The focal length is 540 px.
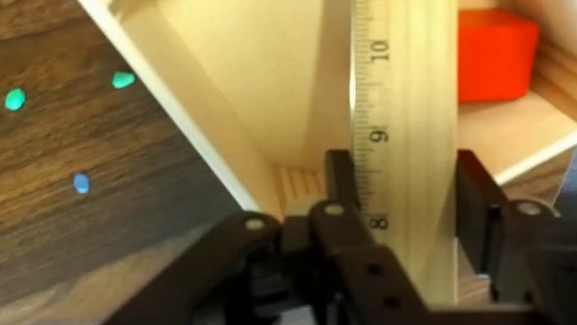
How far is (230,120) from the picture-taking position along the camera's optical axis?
210 millimetres

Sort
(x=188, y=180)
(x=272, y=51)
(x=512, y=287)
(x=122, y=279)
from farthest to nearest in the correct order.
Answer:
(x=122, y=279)
(x=188, y=180)
(x=272, y=51)
(x=512, y=287)

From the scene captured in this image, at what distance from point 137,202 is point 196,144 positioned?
0.089 metres

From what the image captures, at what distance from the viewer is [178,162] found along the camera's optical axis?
0.235 meters

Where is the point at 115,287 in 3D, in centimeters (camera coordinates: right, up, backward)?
(-8.3, -6.0, -26.5)

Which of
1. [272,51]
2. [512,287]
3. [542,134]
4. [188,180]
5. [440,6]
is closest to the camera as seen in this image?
[512,287]

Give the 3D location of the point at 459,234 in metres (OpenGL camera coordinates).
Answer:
(0.049, -0.020, -0.156)

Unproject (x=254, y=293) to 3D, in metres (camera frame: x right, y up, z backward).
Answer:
(-0.007, -0.028, -0.119)

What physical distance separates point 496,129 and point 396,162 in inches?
2.53

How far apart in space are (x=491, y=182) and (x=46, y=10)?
164 millimetres

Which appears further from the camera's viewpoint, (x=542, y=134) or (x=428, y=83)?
(x=542, y=134)

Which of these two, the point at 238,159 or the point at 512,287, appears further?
the point at 238,159

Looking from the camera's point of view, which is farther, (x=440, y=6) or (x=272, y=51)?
(x=272, y=51)

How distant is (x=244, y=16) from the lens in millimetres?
206

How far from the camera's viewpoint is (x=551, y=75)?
7.83 inches

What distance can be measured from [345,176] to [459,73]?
0.254ft

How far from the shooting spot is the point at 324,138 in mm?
237

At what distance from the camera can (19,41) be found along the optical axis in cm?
20.0

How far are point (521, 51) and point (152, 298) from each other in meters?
0.160

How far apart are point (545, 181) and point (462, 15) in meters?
0.110

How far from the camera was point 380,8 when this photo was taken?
153mm

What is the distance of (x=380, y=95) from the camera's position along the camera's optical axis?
0.156m

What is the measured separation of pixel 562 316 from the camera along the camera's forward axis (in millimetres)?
85
